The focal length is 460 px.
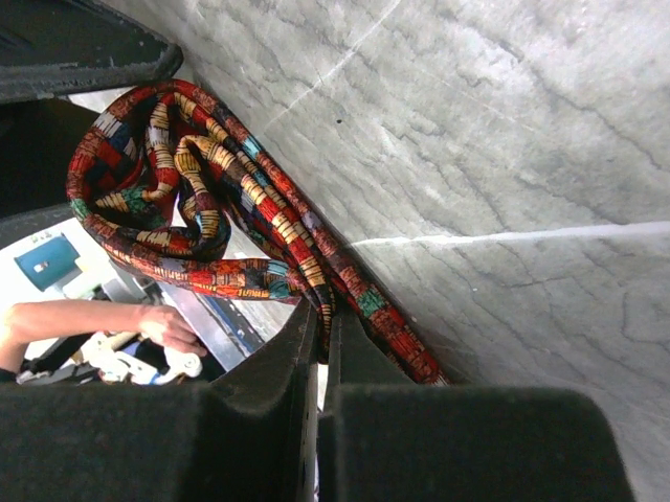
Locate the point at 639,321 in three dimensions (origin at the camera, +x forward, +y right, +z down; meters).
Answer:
(0.067, 0.046, 0.011)

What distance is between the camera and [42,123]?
17.8 centimetres

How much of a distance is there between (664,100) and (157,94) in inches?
5.08

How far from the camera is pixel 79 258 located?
2.506 metres

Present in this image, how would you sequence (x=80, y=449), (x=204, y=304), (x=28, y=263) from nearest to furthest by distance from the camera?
1. (x=80, y=449)
2. (x=204, y=304)
3. (x=28, y=263)

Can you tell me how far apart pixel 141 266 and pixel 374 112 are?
8.7cm

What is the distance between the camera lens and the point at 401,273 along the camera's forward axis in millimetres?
116

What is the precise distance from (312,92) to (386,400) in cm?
8.0

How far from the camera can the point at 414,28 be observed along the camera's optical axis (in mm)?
68

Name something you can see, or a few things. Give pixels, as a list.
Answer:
- tie (314,267)

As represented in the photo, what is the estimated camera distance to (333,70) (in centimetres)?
8.8

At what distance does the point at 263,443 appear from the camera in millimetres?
50

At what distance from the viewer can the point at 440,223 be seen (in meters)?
0.091

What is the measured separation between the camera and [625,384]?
77 mm

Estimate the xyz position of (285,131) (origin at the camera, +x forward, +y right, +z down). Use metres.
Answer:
(0.119, -0.013, -0.031)

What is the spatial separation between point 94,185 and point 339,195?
0.244ft

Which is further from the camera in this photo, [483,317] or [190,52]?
[190,52]

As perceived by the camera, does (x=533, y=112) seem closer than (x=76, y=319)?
Yes
